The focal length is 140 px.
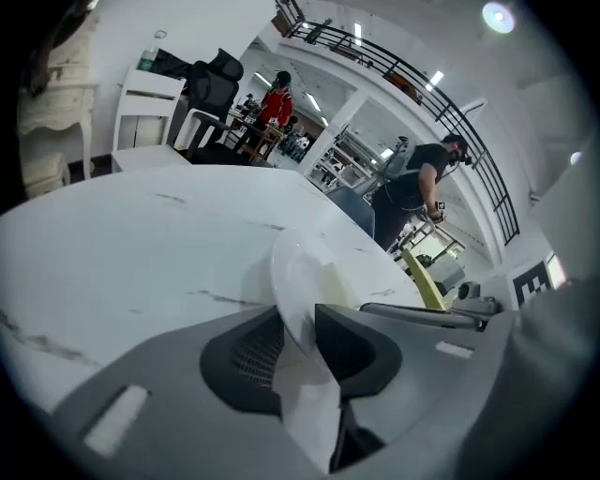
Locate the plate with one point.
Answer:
(293, 268)

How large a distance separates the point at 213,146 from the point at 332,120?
2.259 m

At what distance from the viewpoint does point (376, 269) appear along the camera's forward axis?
0.318 meters

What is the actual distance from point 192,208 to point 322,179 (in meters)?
3.316

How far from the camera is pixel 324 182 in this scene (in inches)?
124.28

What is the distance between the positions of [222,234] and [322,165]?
3058mm

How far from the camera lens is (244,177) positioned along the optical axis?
0.232m

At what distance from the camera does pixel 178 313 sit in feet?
0.213

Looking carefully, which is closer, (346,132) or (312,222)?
(312,222)

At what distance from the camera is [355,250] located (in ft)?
1.026

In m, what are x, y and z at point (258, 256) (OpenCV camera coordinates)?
(-0.042, 0.020, 0.138)

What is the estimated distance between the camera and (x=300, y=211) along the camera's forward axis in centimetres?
27.5

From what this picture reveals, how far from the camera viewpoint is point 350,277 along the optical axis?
21.6 cm

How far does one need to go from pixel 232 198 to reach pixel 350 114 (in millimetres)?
3018

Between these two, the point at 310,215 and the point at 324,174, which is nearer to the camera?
the point at 310,215

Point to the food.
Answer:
(337, 284)

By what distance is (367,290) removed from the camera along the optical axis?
22.3 cm

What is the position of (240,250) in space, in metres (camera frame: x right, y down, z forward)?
(-0.057, 0.014, 0.129)

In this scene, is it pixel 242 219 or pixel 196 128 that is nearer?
pixel 242 219
